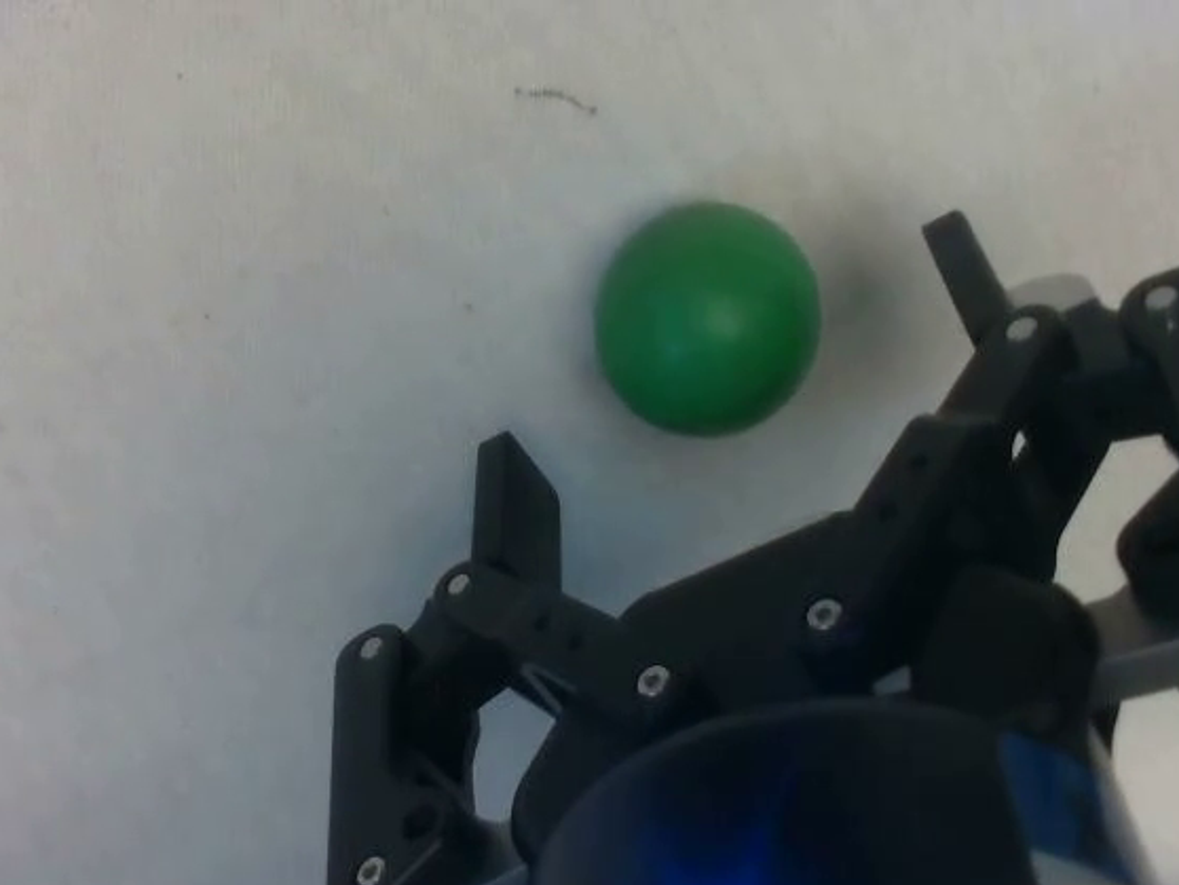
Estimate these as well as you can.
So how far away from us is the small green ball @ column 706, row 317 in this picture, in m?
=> Estimated at 0.238 m.
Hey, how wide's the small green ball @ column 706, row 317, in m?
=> 0.043 m wide.
